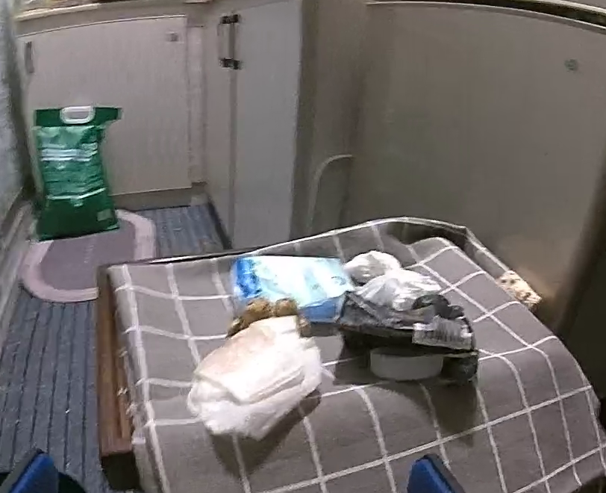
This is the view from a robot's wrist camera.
Calculate the distance from the dark wrapper at x=413, y=326 to the fridge at x=495, y=95. In mm, please. Answer: They're about 265mm apart.
Okay, the green sack at x=75, y=173 versus the blue-white packet at x=293, y=281: which one's closer to the camera? Answer: The blue-white packet is nearer the lens.
How much is the distance from the grey checked cloth at x=353, y=476 to the white plastic bag at x=386, y=278? In mm, please. Answer: approx 156mm
The tape roll at x=405, y=365 closer than 140mm to the lens? Reply YES or NO. Answer: NO
Guess how far the white plastic bag at x=386, y=278 is from the lens. In mm, please. Answer: 313mm from the camera.
Camera distance of point x=14, y=261? In mm, please. Answer: Close to 1050mm.
Could you estimate how far the dark wrapper at x=413, y=326 is from the camera? In mm, please. Answer: Looks like 215mm.
